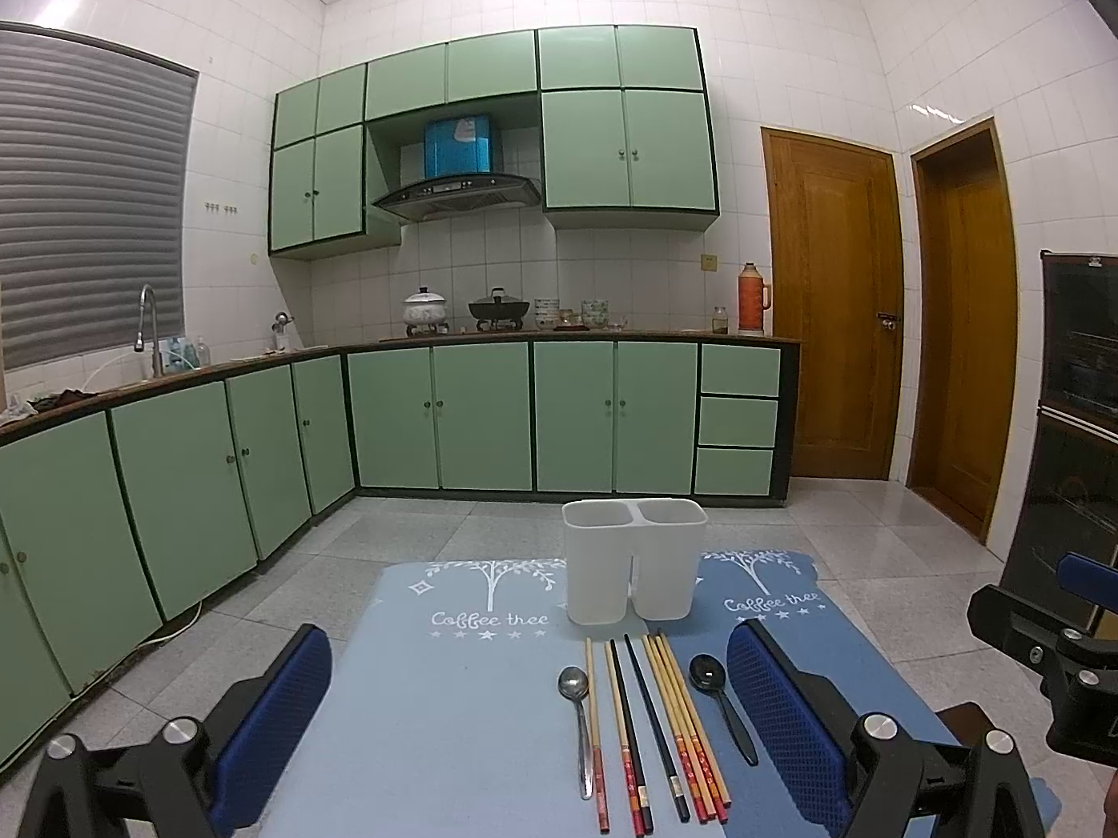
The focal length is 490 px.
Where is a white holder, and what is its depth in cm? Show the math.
Location: (634, 560)
Edge pixels: (566, 564), (700, 557)
Span in pixels = √((700 − 566)² + (564 − 557)²) = 134 px
Actual span ≈ 14.5 cm
Distance from the camera = focal length × actual span / span in pixels = 490 × 14.5 / 134 = 53.0 cm
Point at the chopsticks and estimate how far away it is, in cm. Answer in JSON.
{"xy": [650, 732], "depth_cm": 36.6}
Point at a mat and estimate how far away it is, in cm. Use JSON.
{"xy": [450, 740], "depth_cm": 36.7}
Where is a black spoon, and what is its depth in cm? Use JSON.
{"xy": [722, 704], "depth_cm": 38.3}
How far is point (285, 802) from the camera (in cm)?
28.5
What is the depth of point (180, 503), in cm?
127.2
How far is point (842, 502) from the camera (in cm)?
215.3
